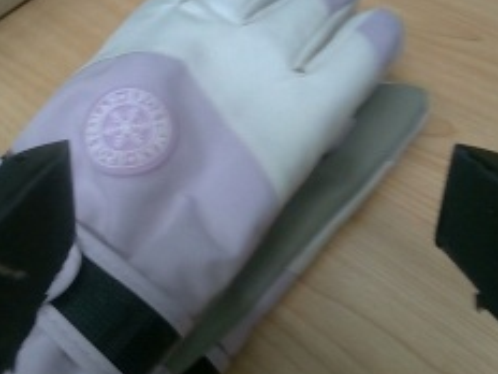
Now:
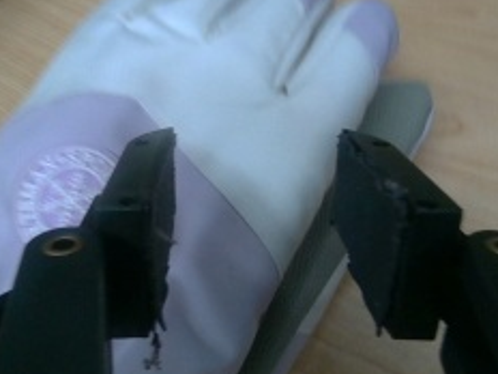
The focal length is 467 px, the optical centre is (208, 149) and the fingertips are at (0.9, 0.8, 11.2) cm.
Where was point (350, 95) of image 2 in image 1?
[353, 81]
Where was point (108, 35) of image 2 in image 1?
[165, 12]
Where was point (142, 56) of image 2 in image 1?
[191, 31]
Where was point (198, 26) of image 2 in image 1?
[238, 14]
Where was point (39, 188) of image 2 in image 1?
[104, 116]
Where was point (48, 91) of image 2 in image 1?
[114, 51]
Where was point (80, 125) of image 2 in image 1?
[140, 75]
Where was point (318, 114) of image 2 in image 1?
[325, 92]
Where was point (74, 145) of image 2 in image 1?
[134, 88]
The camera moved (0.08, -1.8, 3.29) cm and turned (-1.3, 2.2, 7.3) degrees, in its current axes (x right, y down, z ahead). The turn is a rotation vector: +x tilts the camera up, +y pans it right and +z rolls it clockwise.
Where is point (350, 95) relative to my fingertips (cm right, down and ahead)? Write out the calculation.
Match in image 1: (353, 81)
Lens distortion: small
Corrected for the turn = (353, 81) rotated by (1.3, -2.2, -7.3) degrees = (324, 54)
Disparity in y = 54 - 95 = -41 px
Pixels from centre = 54 - 149 = -95 px
Depth = (focal length * move down - pixels from centre * move ahead) / disparity = (467 * (-1.8) - (-95) * 3.29) / (-41) = (-840.6 - (-312.55)) / (-41) = -528.05 / (-41) = 12.9 cm
Right of the camera = (x - centre x) * depth / focal length = (350 - 208) * 12.9 / 467 = 3.9 cm
Down from the camera = (y - centre y) * depth / focal length = (95 - 149) * 12.9 / 467 = -1.5 cm
Offset = (right, down, depth) - fingertips = (3.9, -1.5, 12.9) - (0.9, 0.8, 11.2) = (3.0, -2.3, 1.7) cm
Would the fingertips close on that exact spot? no
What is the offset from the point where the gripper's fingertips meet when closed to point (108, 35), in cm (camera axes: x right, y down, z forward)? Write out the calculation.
Match in image 1: (165, 12)
Lens distortion: small
Corrected for the turn = (165, 12) rotated by (1.3, -2.2, -7.3) degrees = (129, 8)
Disparity in y = 8 - 35 = -27 px
Pixels from centre = 8 - 149 = -141 px
Depth = (focal length * move down - pixels from centre * move ahead) / disparity = (467 * (-1.8) - (-141) * 3.29) / (-27) = (-840.6 - (-463.89)) / (-27) = -376.71 / (-27) = 14.0 cm
Right of the camera = (x - centre x) * depth / focal length = (108 - 208) * 14.0 / 467 = -3.0 cm
Down from the camera = (y - centre y) * depth / focal length = (35 - 149) * 14.0 / 467 = -3.4 cm
Offset = (right, down, depth) - fingertips = (-3.0, -3.4, 14.0) - (0.9, 0.8, 11.2) = (-3.9, -4.2, 2.8) cm
Would the fingertips close on that exact spot? no
